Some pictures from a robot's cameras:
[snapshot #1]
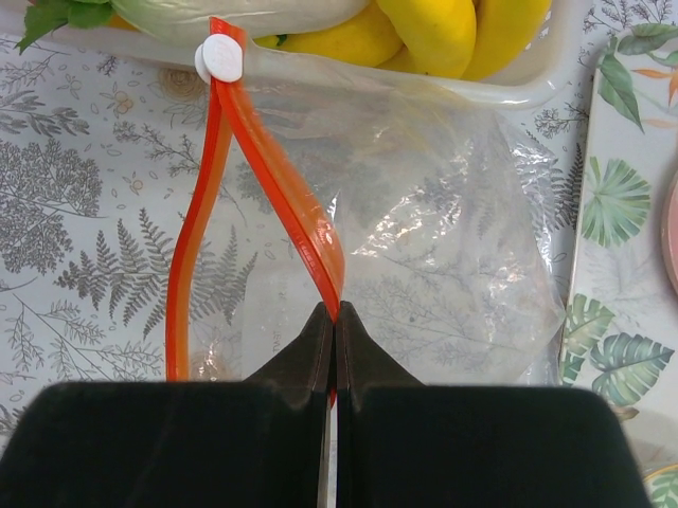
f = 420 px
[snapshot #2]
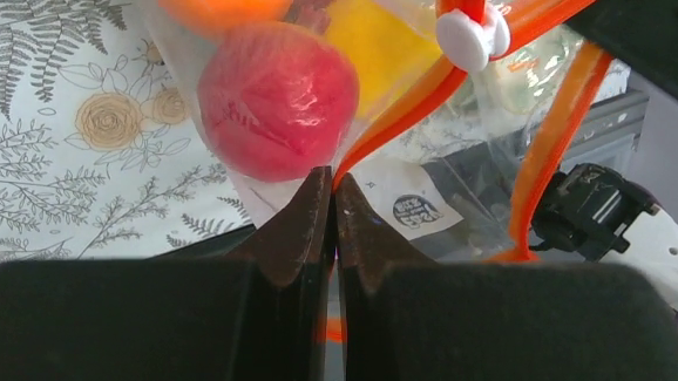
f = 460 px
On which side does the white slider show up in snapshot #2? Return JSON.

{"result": "right"}

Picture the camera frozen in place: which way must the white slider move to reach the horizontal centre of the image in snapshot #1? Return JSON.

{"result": "right"}

